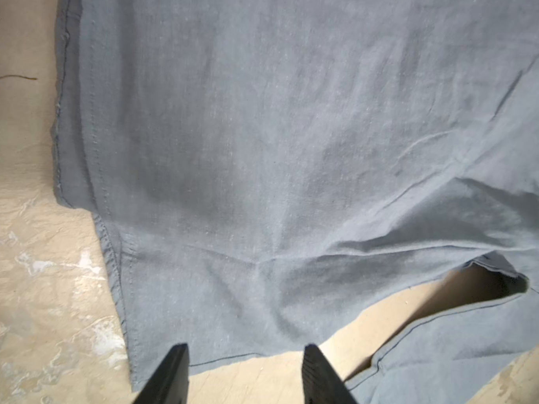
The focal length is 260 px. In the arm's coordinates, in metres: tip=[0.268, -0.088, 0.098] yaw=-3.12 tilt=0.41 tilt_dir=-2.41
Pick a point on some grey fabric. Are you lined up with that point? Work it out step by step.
Grey fabric: at (326, 141)
Where the gripper would land: (204, 273)
Gap right in the image ≈ 0.071 m
Gap up in the image ≈ 0.074 m
Image right, in the arm's axes = (cos(yaw), sin(yaw)) = (cos(-3.12), sin(-3.12)) = (-1.000, -0.022)
Image up, in the arm's axes = (-sin(yaw), cos(yaw)) = (0.022, -1.000)
Move = gap right × image right + gap up × image up = 0.071 × (-1.000, -0.022) + 0.074 × (0.022, -1.000) = (-0.069, -0.076) m
Target = tip + move = (0.268, -0.088) + (-0.069, -0.076) = (0.199, -0.164) m
Distance to move = √((-0.069)² + (-0.076)²) = 0.103 m
Lined up (within 0.02 m)? 0.103 ≥ 0.02, so no
